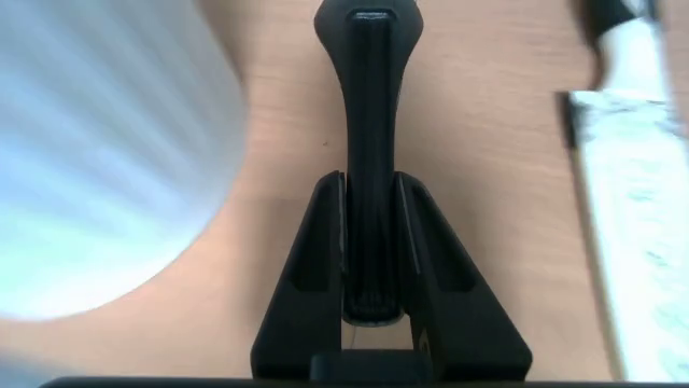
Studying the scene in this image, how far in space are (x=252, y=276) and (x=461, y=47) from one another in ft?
0.570

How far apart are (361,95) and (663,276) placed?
5.54 inches

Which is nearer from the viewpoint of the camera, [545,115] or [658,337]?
[658,337]

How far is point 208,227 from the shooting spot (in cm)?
16.5

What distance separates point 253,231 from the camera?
16.7 centimetres

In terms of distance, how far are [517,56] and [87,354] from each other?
0.871 feet

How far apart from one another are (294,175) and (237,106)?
4.7 centimetres

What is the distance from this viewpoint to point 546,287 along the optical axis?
0.151 m

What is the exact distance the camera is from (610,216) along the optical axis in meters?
0.152

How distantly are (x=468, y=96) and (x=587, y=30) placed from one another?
88 mm

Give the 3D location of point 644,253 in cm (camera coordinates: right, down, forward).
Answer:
(12.5, 2.5, 14.4)

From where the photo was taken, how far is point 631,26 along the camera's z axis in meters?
0.190

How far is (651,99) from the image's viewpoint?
17.5 cm

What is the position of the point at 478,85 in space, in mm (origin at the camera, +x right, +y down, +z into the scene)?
(76, -61, 197)

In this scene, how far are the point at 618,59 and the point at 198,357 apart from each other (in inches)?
9.80

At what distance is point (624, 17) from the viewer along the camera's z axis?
0.632 ft

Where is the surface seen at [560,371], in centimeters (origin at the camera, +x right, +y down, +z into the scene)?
(8.7, 7.0, 13.9)

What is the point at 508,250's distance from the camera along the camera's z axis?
15.8 cm

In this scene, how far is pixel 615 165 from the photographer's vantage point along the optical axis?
160 millimetres
